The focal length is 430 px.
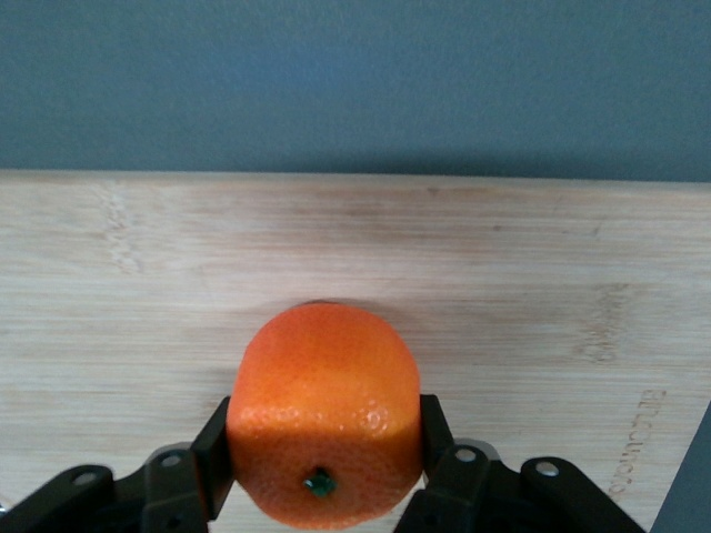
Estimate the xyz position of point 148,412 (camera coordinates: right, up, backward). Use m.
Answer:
(-0.093, -0.062, -0.188)

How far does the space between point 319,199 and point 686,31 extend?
0.430ft

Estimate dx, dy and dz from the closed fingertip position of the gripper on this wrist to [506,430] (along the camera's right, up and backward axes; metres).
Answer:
(0.076, -0.008, -0.026)

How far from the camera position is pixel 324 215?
0.493 feet

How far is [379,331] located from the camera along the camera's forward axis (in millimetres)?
150

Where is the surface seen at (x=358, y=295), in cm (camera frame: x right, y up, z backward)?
(0.0, -0.9, -16.3)

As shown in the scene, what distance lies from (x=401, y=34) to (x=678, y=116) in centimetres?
10.1

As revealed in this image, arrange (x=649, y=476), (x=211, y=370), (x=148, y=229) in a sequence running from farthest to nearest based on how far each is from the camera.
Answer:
(x=649, y=476), (x=211, y=370), (x=148, y=229)

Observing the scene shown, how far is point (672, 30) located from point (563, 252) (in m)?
0.078

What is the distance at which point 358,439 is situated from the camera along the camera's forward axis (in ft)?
0.410

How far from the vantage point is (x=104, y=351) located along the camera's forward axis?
175 mm

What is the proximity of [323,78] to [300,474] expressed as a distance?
12.7cm

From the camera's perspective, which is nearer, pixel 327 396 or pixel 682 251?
pixel 327 396

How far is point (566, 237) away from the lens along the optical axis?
0.153 m

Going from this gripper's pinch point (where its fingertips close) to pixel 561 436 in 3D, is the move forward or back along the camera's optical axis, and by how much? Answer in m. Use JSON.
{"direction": "forward", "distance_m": 0.028}

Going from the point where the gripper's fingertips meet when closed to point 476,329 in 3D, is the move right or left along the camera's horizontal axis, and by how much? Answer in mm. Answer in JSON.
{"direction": "right", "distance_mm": 56}

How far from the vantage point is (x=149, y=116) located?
149 millimetres

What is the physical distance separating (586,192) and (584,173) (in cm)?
1.5

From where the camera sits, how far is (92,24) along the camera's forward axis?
0.138m

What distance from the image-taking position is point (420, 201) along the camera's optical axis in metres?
0.148

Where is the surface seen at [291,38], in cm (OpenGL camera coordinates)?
(-2.2, 7.6, -14.0)

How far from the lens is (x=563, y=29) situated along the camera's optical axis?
0.138 meters

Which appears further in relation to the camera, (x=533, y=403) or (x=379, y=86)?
(x=533, y=403)

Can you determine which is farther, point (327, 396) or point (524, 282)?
point (524, 282)

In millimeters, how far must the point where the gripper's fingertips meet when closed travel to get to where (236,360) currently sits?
49

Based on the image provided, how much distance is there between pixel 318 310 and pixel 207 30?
0.100 meters

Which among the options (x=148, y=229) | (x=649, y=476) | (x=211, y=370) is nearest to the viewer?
(x=148, y=229)
